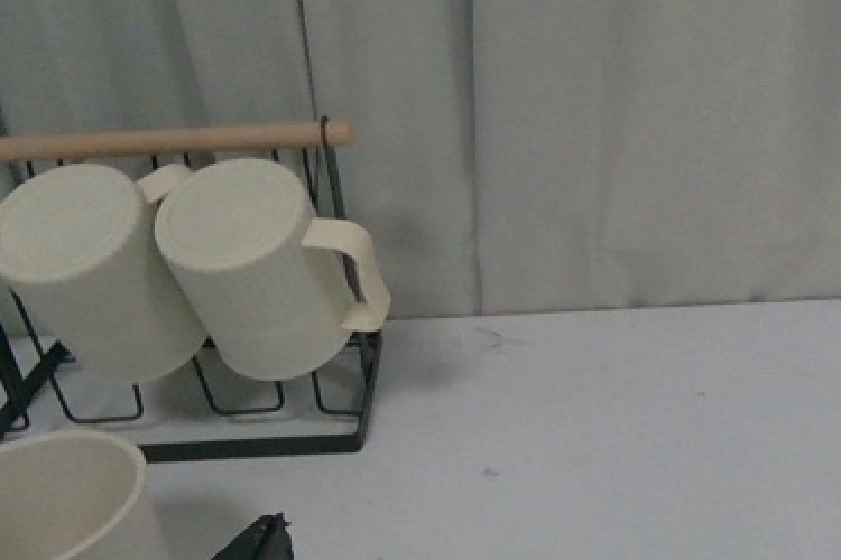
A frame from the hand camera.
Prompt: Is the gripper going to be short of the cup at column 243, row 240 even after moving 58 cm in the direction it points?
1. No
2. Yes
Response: 1

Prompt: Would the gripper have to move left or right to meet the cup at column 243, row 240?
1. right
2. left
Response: 2

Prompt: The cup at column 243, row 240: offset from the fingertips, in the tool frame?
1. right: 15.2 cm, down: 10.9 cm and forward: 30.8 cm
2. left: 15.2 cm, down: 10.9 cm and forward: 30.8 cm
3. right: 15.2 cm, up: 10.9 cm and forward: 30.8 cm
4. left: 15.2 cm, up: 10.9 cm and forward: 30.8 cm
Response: 2

